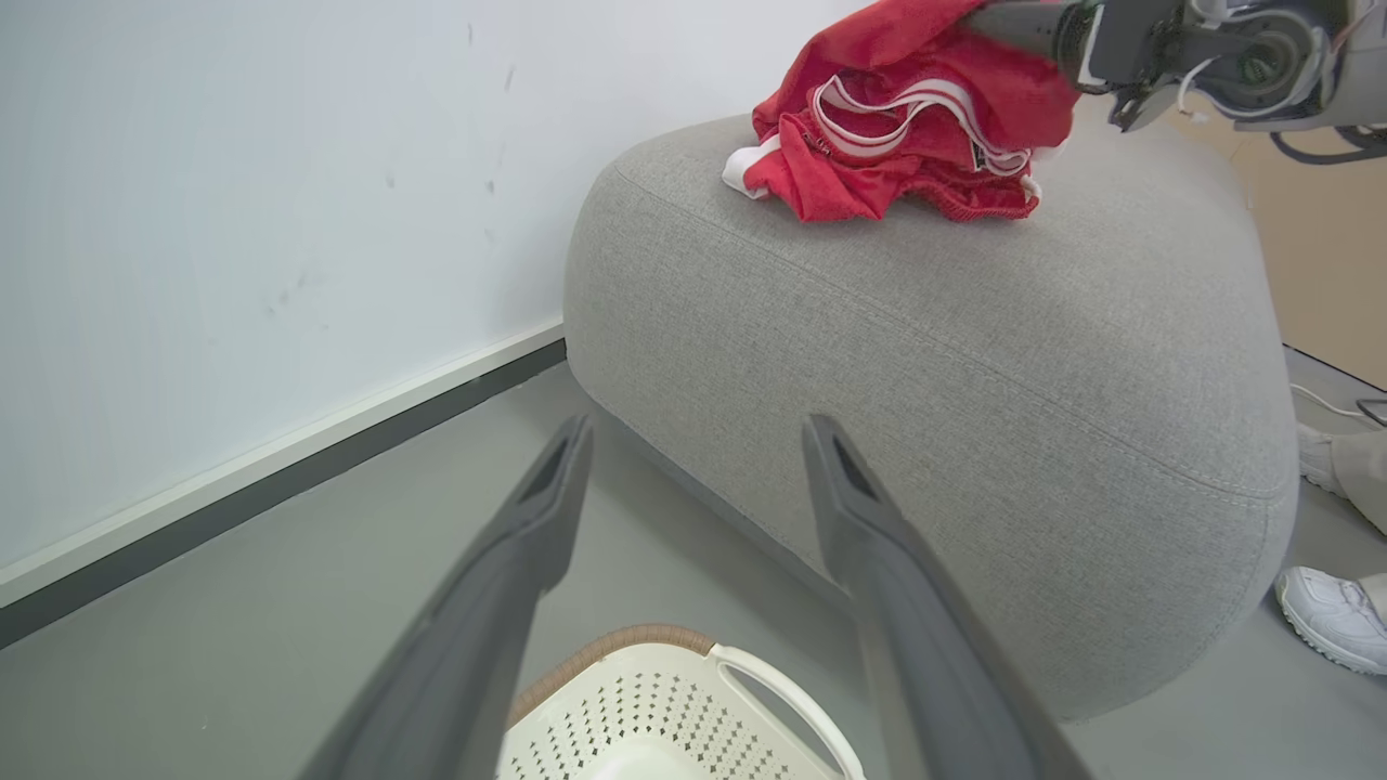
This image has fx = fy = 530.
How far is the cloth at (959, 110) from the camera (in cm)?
35.1
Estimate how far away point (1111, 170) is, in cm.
50.0
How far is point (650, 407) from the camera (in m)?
0.469
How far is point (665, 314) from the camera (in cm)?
41.1
